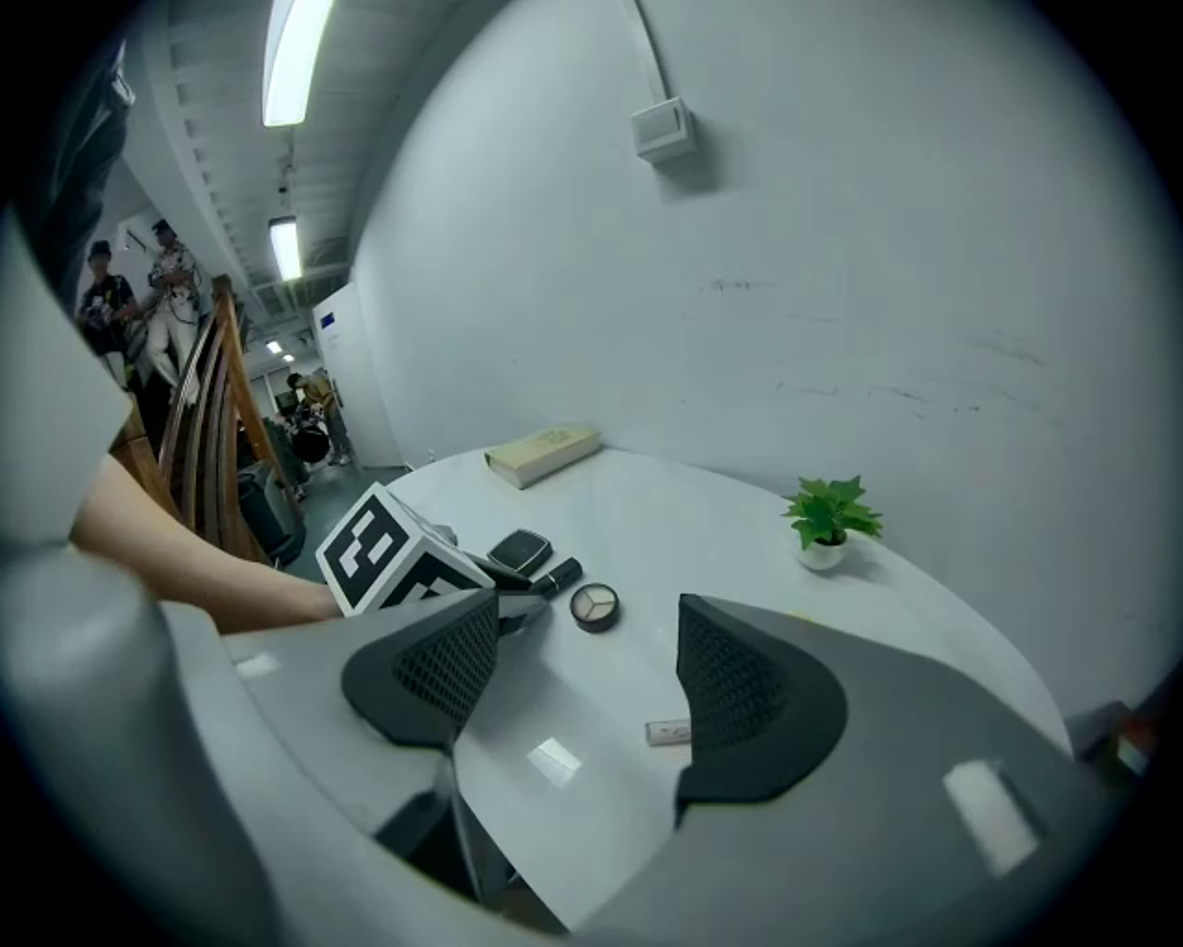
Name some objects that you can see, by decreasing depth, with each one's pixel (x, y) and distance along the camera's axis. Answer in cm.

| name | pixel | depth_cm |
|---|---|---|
| beige book | [522, 463] | 51.8 |
| black handheld tool | [566, 572] | 30.1 |
| round black compact | [596, 607] | 25.9 |
| potted green plant | [823, 513] | 24.1 |

